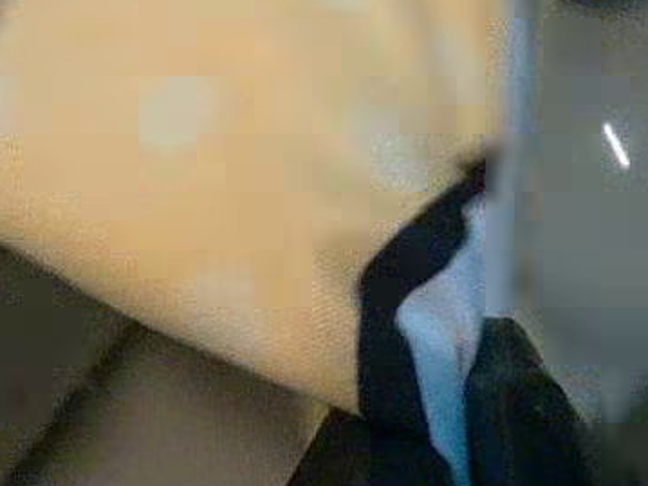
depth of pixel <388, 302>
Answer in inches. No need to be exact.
It's about 3 in away.
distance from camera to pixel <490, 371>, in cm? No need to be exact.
Estimated at 7 cm.
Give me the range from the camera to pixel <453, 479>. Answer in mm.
Around 68 mm.
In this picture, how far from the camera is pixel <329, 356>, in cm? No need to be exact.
Depth: 8 cm.
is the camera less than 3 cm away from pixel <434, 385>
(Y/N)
N
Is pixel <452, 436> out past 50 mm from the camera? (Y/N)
Y
